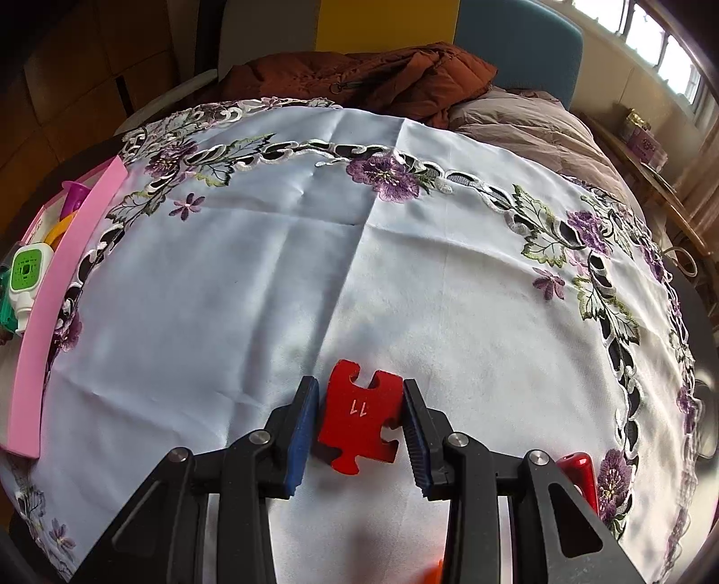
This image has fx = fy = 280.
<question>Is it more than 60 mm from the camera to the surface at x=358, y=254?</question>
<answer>Yes</answer>
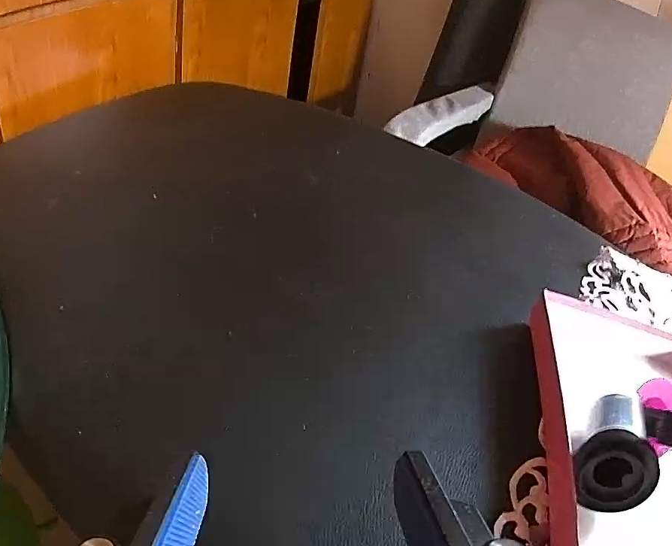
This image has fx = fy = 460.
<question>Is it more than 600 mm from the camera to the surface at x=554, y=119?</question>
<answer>Yes</answer>
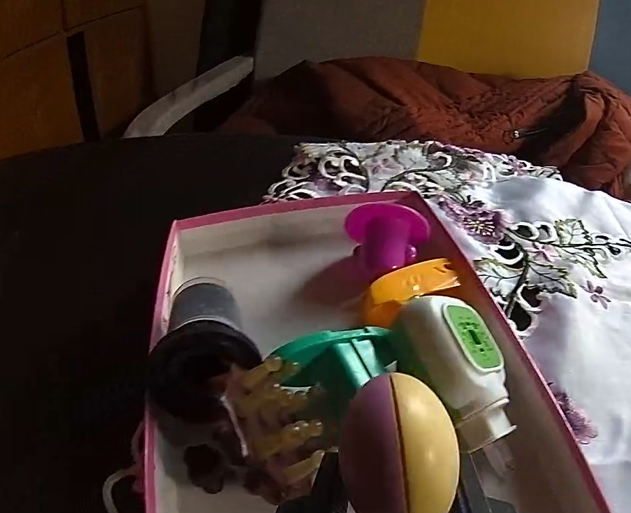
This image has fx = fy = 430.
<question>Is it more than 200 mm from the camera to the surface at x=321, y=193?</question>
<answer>Yes</answer>
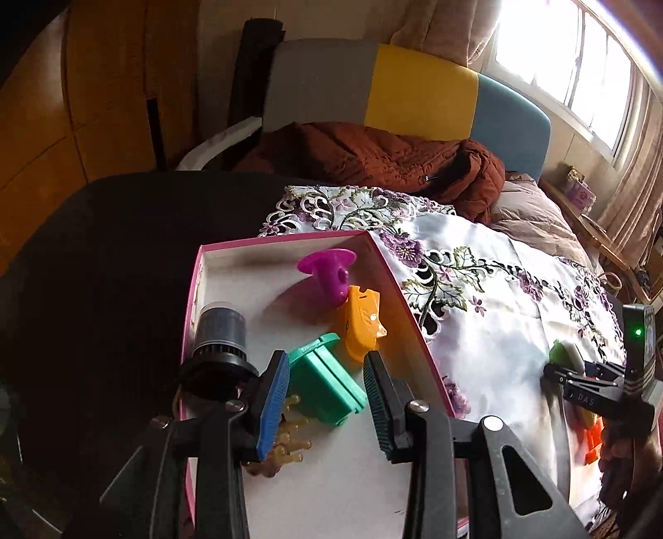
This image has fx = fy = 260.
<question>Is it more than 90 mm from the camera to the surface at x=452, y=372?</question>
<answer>Yes</answer>
